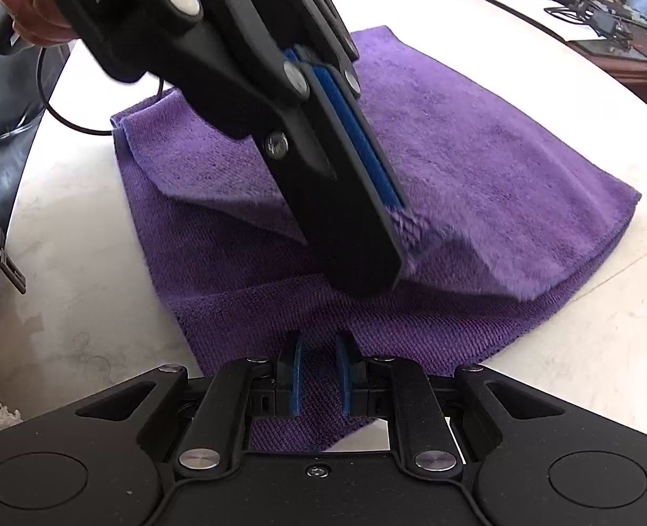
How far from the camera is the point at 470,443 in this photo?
0.248ft

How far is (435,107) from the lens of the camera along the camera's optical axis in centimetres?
29.0

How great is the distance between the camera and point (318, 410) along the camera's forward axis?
138 mm

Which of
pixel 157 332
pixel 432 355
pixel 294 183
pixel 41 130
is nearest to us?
pixel 294 183

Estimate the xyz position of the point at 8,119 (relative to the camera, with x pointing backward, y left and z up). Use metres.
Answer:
(-0.651, 0.712, 0.320)

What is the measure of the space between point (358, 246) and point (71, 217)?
217mm

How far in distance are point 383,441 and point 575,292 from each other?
0.464ft

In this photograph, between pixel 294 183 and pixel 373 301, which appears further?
pixel 373 301

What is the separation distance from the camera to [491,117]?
0.282 m

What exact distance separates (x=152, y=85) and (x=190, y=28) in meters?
0.325

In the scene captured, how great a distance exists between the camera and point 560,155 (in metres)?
0.257

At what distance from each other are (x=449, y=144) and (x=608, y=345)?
169 millimetres

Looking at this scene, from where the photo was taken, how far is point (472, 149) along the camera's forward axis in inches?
10.12

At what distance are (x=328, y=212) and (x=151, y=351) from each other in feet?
0.404

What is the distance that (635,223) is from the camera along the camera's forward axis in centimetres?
22.8

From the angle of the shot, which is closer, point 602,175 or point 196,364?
point 196,364

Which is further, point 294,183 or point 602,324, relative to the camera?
point 602,324

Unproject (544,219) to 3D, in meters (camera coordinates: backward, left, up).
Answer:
(-0.217, -0.135, 0.026)

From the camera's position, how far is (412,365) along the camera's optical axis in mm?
96

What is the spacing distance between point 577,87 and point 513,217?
286 millimetres

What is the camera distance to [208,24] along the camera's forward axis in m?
0.071

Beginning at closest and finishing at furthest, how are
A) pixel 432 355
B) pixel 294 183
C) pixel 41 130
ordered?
pixel 294 183 < pixel 432 355 < pixel 41 130

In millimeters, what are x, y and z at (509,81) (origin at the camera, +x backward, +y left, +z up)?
(-345, -190, 182)
